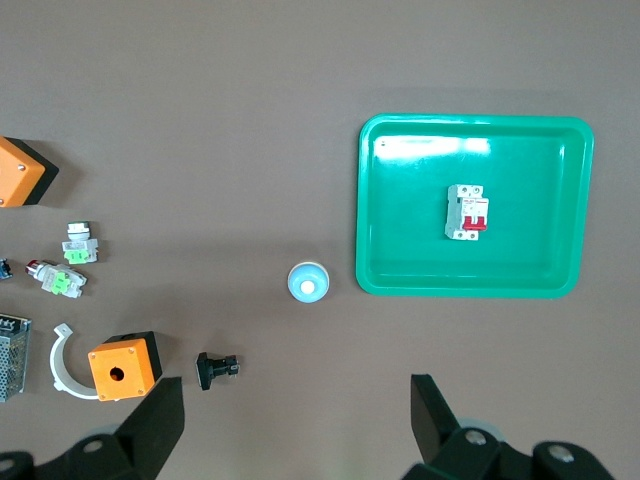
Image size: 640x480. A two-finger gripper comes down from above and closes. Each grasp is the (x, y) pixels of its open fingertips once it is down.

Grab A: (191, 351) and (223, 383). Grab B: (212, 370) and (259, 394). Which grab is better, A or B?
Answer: A

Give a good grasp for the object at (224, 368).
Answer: [[194, 351], [241, 376]]

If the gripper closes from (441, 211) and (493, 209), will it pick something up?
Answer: Yes

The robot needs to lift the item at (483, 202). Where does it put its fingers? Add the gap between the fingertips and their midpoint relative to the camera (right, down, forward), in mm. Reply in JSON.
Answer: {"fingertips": [[444, 195], [488, 226]], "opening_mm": 77, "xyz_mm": [203, -43, 543]}

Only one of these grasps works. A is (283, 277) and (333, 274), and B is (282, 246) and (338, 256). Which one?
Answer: A

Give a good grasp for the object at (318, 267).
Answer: [[282, 274], [334, 284]]

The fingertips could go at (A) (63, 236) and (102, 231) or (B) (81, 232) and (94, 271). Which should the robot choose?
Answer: A

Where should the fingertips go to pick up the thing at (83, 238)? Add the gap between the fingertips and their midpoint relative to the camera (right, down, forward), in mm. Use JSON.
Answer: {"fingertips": [[88, 268], [89, 215]], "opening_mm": 82, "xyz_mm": [-360, 1, 592]}

